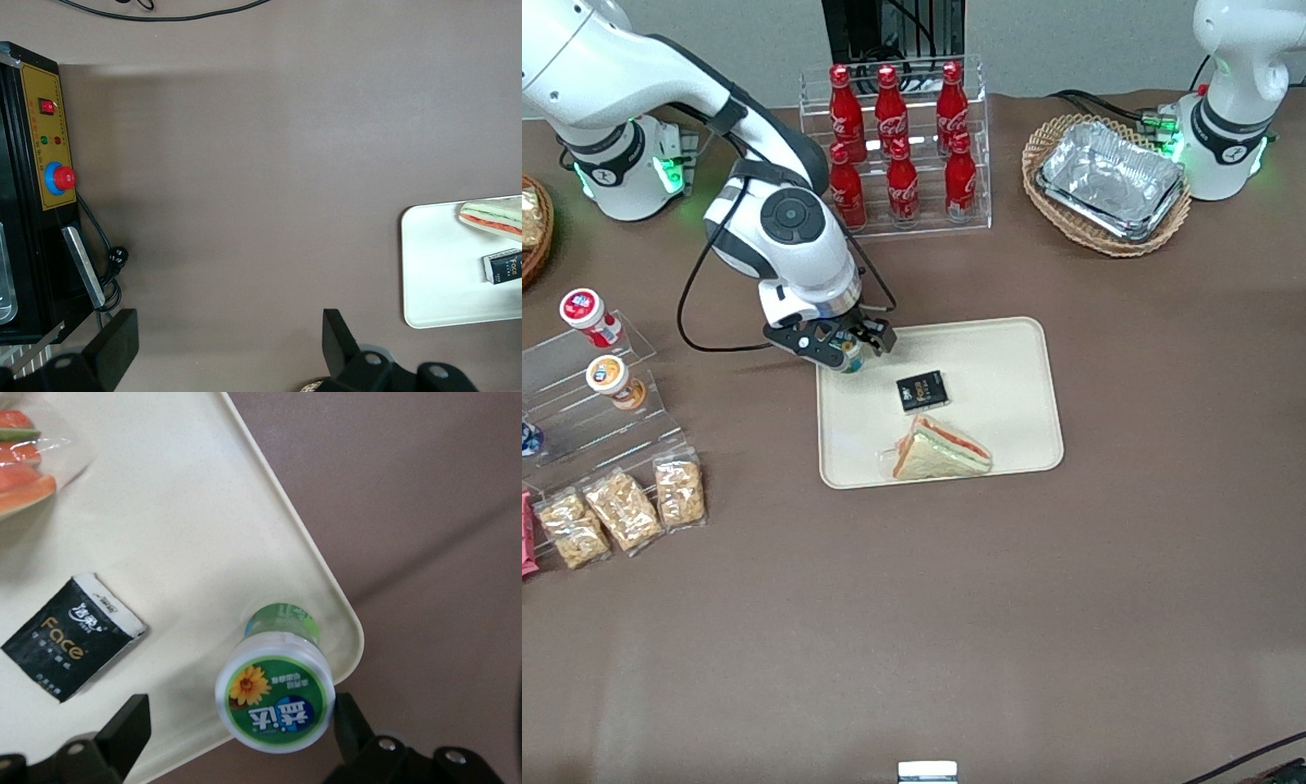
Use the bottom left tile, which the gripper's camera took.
my fingertips and the small cylindrical green gum bottle located at (274, 695), less than 0.01 m apart?
A. Yes
B. No
B

